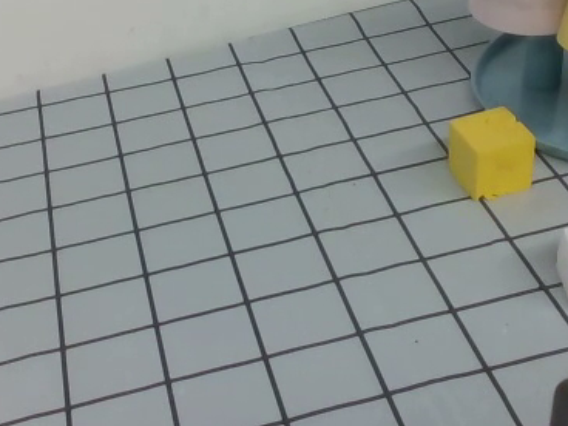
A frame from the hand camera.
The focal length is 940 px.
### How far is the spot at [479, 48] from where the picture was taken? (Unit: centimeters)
roughly 68.1 cm

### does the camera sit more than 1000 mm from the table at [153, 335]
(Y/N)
N

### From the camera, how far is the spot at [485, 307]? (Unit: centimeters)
roughly 47.4 cm

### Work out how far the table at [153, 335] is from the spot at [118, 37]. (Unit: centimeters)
roughly 29.2 cm

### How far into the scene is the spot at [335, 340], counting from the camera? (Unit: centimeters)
roughly 46.5 cm

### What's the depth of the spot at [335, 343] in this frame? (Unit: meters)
roughly 0.464 m

